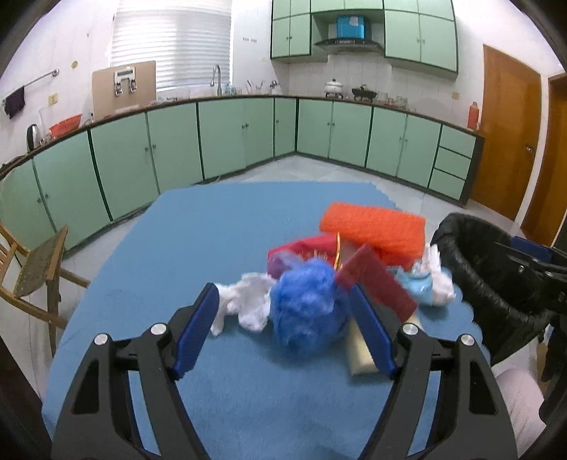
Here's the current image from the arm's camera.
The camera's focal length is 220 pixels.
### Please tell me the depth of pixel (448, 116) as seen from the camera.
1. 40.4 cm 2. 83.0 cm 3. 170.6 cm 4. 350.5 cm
3. 170.6 cm

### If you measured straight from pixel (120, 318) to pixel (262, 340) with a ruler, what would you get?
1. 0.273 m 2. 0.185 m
2. 0.185 m

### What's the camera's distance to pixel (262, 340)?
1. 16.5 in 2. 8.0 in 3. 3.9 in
2. 8.0 in

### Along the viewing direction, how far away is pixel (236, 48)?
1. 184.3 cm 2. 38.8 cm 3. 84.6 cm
1. 184.3 cm

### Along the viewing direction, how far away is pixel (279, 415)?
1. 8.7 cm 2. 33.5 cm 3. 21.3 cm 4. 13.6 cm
4. 13.6 cm

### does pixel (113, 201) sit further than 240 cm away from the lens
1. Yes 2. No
2. No

